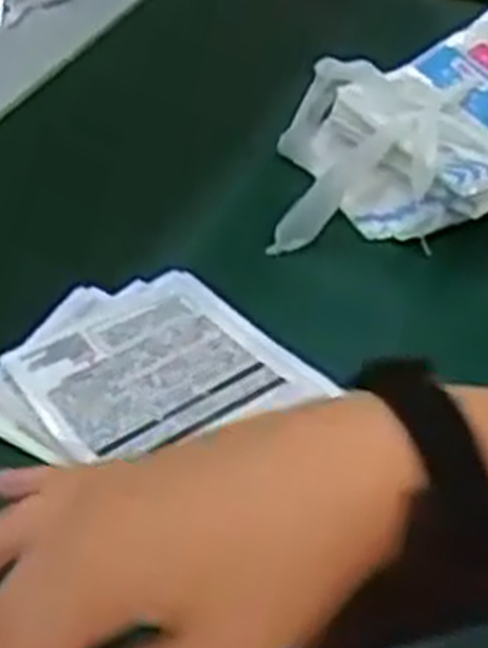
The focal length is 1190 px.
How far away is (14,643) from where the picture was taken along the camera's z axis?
1.138 feet

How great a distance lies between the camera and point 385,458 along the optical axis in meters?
0.34

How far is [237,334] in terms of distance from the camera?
20.36 inches

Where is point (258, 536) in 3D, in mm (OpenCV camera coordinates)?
(4, 60, 344)

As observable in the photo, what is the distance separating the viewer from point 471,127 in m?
0.61

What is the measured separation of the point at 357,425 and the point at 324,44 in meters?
0.74

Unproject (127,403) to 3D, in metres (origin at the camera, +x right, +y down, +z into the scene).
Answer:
(-0.048, 0.032, 0.486)

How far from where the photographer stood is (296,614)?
34.4 cm

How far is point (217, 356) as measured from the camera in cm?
50.5

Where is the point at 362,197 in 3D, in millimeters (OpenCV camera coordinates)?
(61, -66, 620)

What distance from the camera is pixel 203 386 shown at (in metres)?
0.49

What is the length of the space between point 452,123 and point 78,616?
361 mm

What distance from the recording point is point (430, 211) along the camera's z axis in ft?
1.96

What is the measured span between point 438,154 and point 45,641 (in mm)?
345

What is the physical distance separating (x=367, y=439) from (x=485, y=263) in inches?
12.04

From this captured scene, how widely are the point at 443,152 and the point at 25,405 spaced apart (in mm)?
253

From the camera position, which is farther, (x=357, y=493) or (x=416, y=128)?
(x=416, y=128)

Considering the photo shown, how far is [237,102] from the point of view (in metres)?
1.10

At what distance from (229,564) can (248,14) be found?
2.459ft
